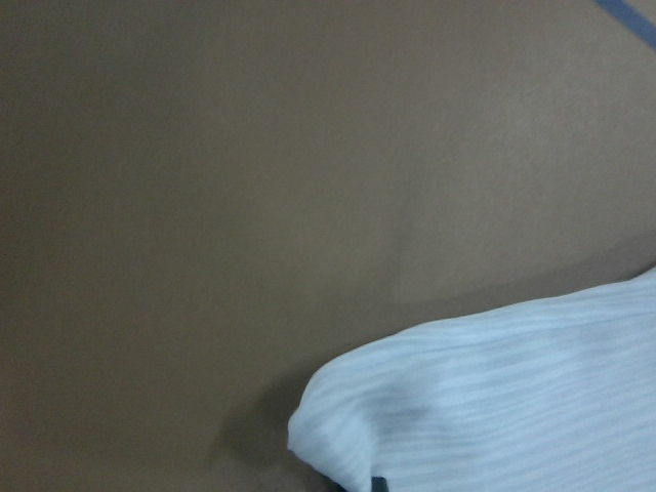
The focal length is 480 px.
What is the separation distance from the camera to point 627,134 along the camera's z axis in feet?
0.69

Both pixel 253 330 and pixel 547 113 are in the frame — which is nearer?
pixel 253 330

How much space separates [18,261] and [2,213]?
0.054 feet

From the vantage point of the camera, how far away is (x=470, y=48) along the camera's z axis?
0.640ft

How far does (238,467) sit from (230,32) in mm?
154

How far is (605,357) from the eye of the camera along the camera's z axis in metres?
0.19

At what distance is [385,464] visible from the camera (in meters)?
0.17

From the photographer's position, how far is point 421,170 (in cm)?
18.3

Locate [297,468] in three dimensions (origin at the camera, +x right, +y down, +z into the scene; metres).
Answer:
(-0.011, 0.078, 0.169)

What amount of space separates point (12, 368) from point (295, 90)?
133mm

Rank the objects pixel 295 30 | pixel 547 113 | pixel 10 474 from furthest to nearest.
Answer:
pixel 547 113
pixel 295 30
pixel 10 474

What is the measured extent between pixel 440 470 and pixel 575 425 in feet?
0.19

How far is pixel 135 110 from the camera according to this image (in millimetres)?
166

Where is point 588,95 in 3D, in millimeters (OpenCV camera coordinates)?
(113, -66, 206)

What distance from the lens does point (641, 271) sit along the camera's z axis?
0.21 meters

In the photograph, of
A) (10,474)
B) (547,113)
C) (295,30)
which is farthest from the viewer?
(547,113)

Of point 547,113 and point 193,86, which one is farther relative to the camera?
point 547,113

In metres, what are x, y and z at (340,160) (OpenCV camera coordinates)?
(0.005, -0.033, 0.176)

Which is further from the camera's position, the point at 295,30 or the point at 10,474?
the point at 295,30

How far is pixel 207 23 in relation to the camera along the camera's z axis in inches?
6.71

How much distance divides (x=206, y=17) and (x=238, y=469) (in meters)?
0.16

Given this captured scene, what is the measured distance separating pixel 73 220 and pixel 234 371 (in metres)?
0.07

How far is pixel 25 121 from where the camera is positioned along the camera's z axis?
159 mm
